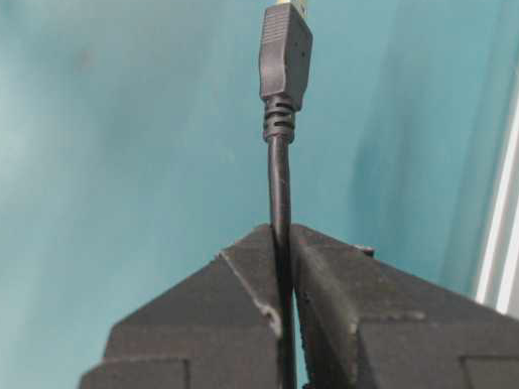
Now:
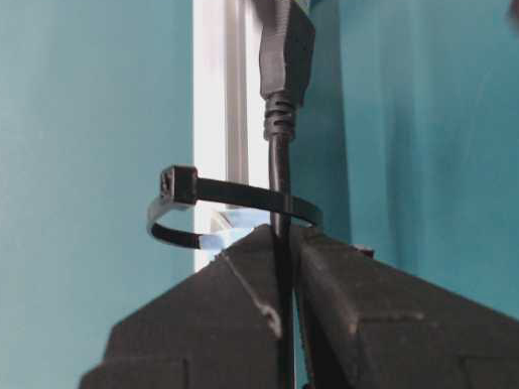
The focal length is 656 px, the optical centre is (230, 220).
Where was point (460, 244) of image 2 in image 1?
out of view
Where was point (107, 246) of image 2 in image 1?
[417, 63]
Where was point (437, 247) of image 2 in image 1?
out of view
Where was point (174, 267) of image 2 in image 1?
[478, 98]
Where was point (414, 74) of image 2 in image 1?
out of view
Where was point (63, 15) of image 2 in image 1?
out of view
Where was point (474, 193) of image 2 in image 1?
out of view
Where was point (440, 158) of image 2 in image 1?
out of view
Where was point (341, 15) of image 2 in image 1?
out of view
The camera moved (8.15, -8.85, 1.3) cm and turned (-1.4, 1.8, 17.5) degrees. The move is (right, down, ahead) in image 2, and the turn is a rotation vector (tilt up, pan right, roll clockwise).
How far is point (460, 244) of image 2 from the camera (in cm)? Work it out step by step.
In image 1: out of view, so can't triangulate
Depth by eye ≈ 21.7 cm
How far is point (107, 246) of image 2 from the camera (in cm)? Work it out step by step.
In image 1: (417, 63)
Lens distortion: small
Corrected for the turn = (417, 63) rotated by (1.4, -1.8, -17.5) degrees = (338, 1)
Parallax in y = 1 − 246 = -245 px
Pixels from centre = 1 − 220 = -219 px
Depth = (focal length × move down − pixels from centre × move ahead) ÷ parallax = (656 × (-8.85) − (-219) × 1.3) ÷ (-245) = (-5805.6 − (-284.7)) ÷ (-245) = -5520.9 ÷ (-245) = 22.5 cm
